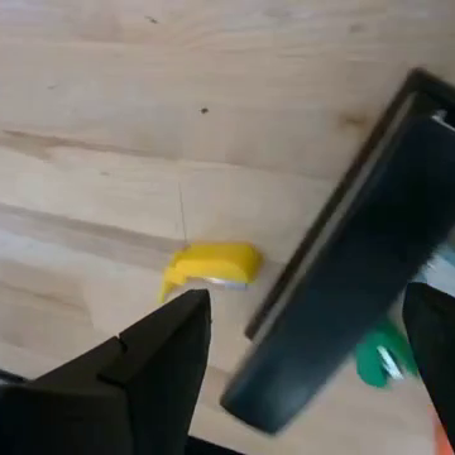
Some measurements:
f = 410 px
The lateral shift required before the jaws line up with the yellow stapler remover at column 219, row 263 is 3.3cm to the left.
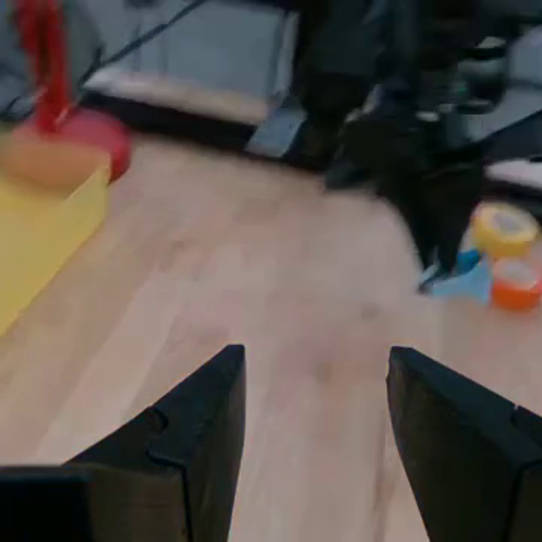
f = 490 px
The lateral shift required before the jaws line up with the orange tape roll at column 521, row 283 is 23.9cm to the right.
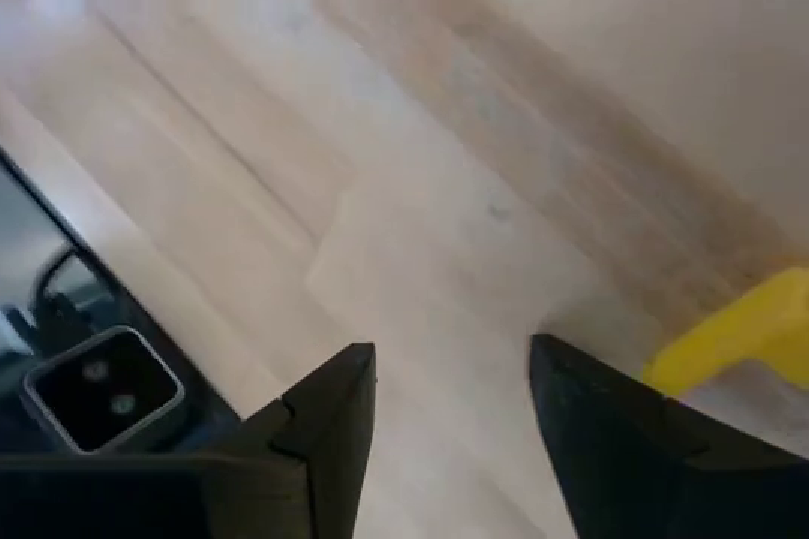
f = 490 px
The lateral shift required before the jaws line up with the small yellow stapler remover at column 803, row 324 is 4.5cm to the right.
